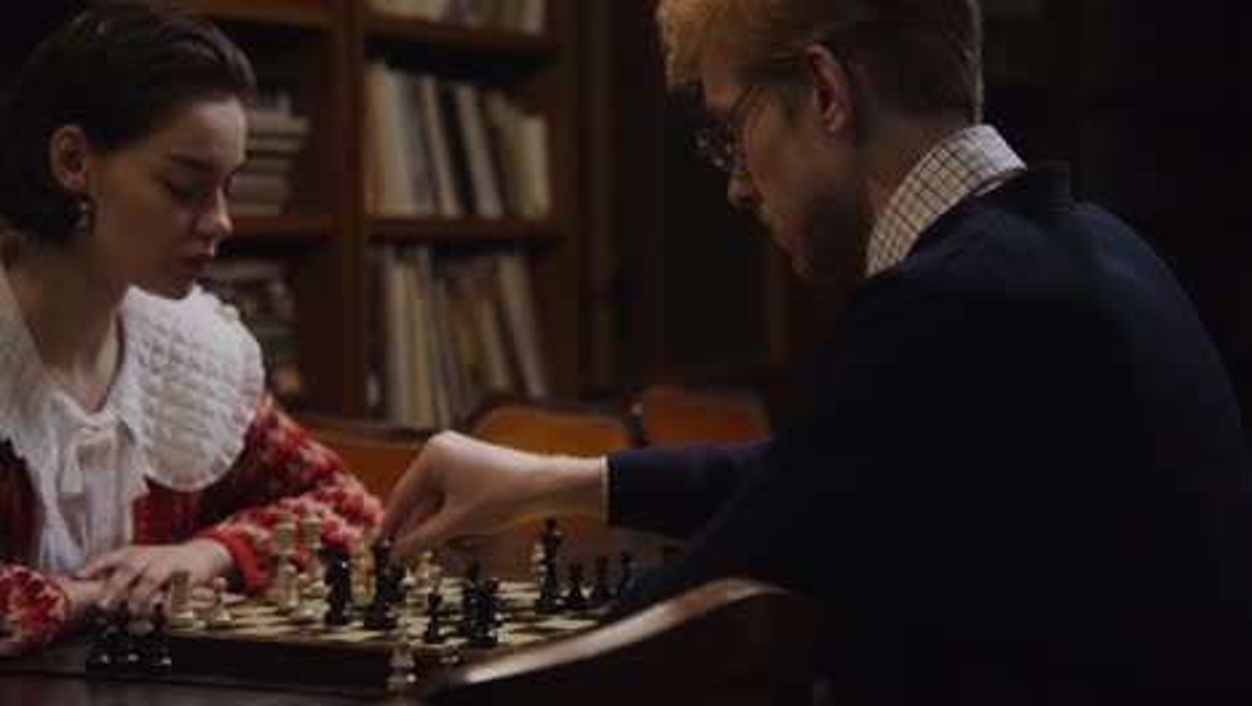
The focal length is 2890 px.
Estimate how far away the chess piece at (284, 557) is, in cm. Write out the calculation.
Edges: (283, 521), (281, 609)
True size ≈ 7.5 cm
Size in pixels = √((283 − 281)² + (609 − 521)²) = 88 px
Distance from the camera = focal length × true size ÷ size in pixels = 2890 × 7.5 ÷ 88 = 246.3 cm
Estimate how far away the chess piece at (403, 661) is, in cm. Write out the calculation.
Edges: (401, 622), (401, 692)
True size ≈ 5.1 cm
Size in pixels = 692 − 622 = 70 px
Distance from the camera = focal length × true size ÷ size in pixels = 2890 × 5.1 ÷ 70 = 210.6 cm
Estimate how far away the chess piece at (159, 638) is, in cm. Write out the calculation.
Edges: (155, 604), (163, 674)
True size ≈ 5.4 cm
Size in pixels = √((163 − 155)² + (674 − 604)²) = 70 px
Distance from the camera = focal length × true size ÷ size in pixels = 2890 × 5.4 ÷ 70 = 222.9 cm
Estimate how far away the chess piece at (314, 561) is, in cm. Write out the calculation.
Edges: (312, 516), (317, 597)
True size ≈ 7.0 cm
Size in pixels = √((317 − 312)² + (597 − 516)²) = 81 px
Distance from the camera = focal length × true size ÷ size in pixels = 2890 × 7.0 ÷ 81 = 249.8 cm
